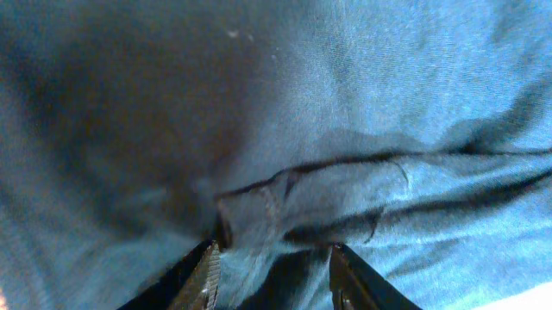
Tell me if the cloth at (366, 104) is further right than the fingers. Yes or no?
yes

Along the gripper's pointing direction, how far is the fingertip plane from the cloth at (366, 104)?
2.2 centimeters

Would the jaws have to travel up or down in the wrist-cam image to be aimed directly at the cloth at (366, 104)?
up

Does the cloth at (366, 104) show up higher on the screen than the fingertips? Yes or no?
yes

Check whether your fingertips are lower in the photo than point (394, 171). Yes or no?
yes

